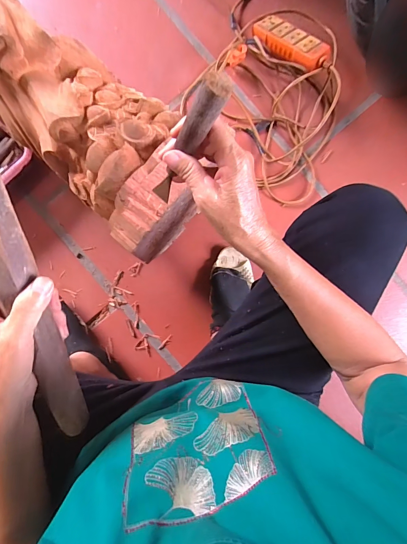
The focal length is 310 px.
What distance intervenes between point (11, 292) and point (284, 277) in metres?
0.255

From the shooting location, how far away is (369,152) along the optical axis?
714 millimetres

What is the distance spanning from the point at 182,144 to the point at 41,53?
12.49 inches

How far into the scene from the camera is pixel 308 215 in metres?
0.391

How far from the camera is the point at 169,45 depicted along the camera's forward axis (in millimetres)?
719

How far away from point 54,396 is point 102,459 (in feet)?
0.259

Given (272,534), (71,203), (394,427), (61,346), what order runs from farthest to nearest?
(71,203) → (61,346) → (394,427) → (272,534)

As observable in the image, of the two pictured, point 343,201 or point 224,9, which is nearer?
point 343,201

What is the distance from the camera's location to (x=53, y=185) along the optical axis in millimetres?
678

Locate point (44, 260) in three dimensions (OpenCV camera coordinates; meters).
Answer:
(-0.338, -0.025, 0.666)

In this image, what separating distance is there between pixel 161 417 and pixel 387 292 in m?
0.625

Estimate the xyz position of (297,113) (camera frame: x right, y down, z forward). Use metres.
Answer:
(0.220, -0.371, 0.737)

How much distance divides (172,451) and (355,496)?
0.151 m

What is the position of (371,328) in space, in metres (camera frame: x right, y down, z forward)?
(0.181, 0.060, 0.339)

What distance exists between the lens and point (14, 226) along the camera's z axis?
0.264 metres

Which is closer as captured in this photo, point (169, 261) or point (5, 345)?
point (5, 345)

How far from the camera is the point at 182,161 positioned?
0.289 m

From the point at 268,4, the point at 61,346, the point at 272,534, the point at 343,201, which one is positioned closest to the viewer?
the point at 272,534

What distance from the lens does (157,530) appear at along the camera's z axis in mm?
230

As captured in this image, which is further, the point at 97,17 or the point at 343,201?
the point at 97,17

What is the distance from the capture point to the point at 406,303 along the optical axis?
29.19 inches

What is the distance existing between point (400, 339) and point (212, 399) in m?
0.589

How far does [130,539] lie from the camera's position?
0.222 m
